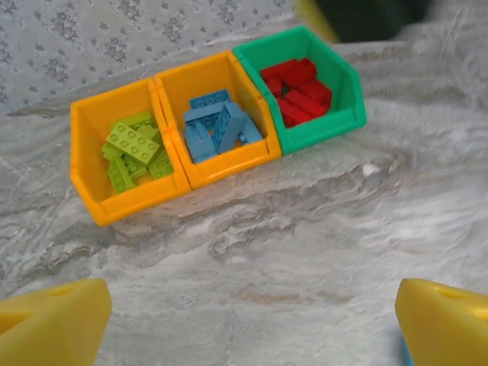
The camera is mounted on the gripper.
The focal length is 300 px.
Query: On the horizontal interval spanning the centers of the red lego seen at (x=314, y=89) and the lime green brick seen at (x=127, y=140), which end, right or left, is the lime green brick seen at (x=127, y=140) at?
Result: left
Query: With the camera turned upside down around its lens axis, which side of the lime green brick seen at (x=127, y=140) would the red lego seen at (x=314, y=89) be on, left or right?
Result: left
